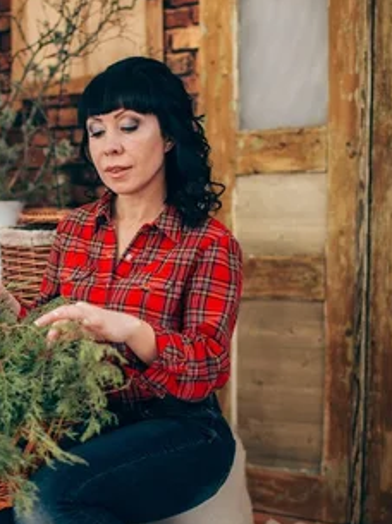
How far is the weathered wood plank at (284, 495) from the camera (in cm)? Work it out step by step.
Edge pixels: (247, 486), (322, 499)
True span ≈ 24.5 cm
Apparent span = √((322 − 247)² + (499 − 486)²) = 76 px
Focal length ≈ 910 px
Distance = focal length × true span / apparent span = 910 × 24.5 / 76 = 293.4 cm
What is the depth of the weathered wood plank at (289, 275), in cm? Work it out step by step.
Edge pixels: (243, 279), (325, 279)
True span ≈ 26.1 cm
Apparent span = 325 − 243 = 82 px
Distance = focal length × true span / apparent span = 910 × 26.1 / 82 = 289.6 cm
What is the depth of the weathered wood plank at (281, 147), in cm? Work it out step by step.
Edge pixels: (236, 154), (326, 148)
True span ≈ 28.7 cm
Apparent span = √((326 − 236)² + (154 − 148)²) = 90 px
Distance = focal length × true span / apparent span = 910 × 28.7 / 90 = 290.2 cm
